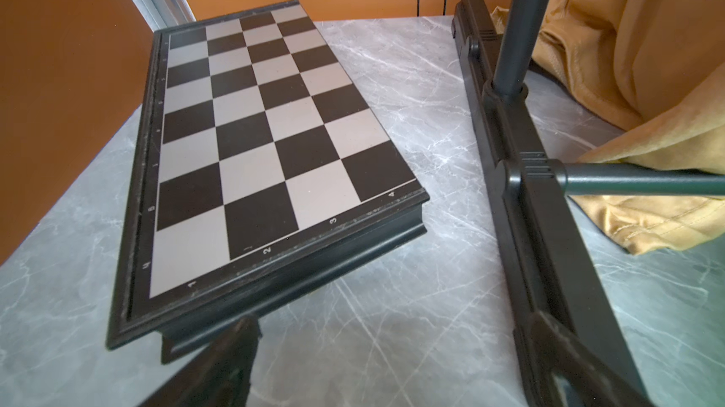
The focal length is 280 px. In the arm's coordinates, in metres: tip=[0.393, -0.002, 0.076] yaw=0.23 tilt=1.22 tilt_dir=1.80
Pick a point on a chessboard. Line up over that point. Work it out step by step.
Chessboard: at (263, 140)
Going straight down, the gripper lands at: (399, 368)
Error right in the image ≈ -0.091 m
Error up in the image ≈ 0.119 m
Image right, in the arm's axes = (cos(yaw), sin(yaw)) = (cos(0.23), sin(0.23)) = (0.974, 0.228)
Image up, in the arm's axes = (-sin(yaw), cos(yaw)) = (-0.228, 0.974)
Move = error right × image right + error up × image up = -0.091 × (0.974, 0.228) + 0.119 × (-0.228, 0.974) = (-0.116, 0.095) m
Goal = tip + move = (0.393, -0.002) + (-0.116, 0.095) = (0.277, 0.093) m
Length of the move = √((-0.116)² + 0.095²) = 0.150 m
Lined up already (within 0.02 m)? 0.150 ≥ 0.02, so no
